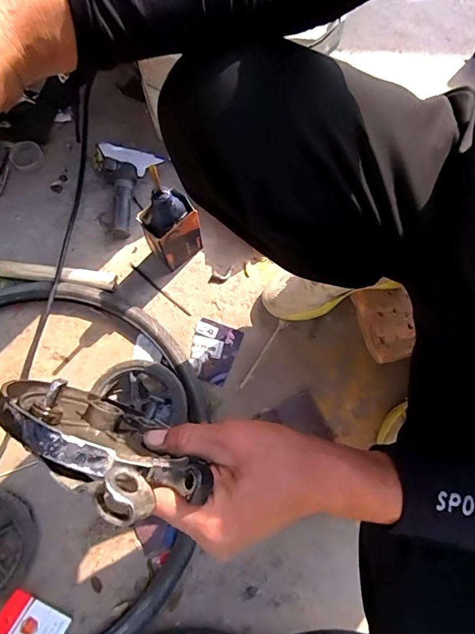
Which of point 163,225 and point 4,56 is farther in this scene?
point 163,225

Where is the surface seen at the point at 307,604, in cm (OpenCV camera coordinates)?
(10.1, 41.5, 60.6)

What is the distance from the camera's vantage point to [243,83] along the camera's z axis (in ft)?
0.938

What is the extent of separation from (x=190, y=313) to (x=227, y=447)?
0.493m

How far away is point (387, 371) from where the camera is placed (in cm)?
70.6

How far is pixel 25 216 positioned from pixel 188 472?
2.377ft

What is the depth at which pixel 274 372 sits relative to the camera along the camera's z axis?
712mm

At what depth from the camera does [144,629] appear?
576 mm

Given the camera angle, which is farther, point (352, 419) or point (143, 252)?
point (143, 252)

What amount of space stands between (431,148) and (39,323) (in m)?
0.635

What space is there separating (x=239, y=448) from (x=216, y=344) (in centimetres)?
46.4

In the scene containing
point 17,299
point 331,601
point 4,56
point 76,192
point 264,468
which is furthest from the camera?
point 76,192

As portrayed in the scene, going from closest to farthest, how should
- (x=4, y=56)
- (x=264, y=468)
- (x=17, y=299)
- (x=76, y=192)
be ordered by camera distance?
(x=4, y=56) → (x=264, y=468) → (x=17, y=299) → (x=76, y=192)

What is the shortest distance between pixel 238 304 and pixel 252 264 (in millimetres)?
82

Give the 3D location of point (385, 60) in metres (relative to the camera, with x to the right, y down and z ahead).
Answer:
(0.327, -0.565, 0.922)

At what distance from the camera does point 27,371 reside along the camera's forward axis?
0.693 meters

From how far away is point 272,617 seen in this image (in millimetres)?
593

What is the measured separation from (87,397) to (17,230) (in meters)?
0.578

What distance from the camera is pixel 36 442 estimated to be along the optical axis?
0.721 feet

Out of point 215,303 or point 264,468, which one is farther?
point 215,303

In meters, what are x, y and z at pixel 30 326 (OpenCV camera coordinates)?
(-0.358, 0.016, 0.718)

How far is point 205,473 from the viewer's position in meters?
0.242

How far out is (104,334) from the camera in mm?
726
